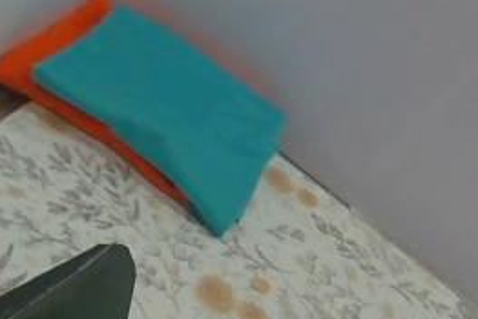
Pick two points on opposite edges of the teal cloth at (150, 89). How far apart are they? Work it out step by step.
Physical span ≈ 22.8 cm
Opposite edges: (87, 35), (258, 180)
Span in pixels = sqrt((258 - 87)^2 + (180 - 35)^2) = 224 px
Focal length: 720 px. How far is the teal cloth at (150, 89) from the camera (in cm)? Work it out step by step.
Distance = focal length * physical span / span in pixels = 720 * 22.8 / 224 = 73.3 cm
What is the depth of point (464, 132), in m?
0.809
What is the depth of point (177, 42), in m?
0.793
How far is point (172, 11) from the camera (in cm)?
82.1
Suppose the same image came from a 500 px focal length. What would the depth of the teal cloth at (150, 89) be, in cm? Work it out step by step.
Distance = focal length * physical span / span in pixels = 500 * 22.8 / 224 = 50.9 cm
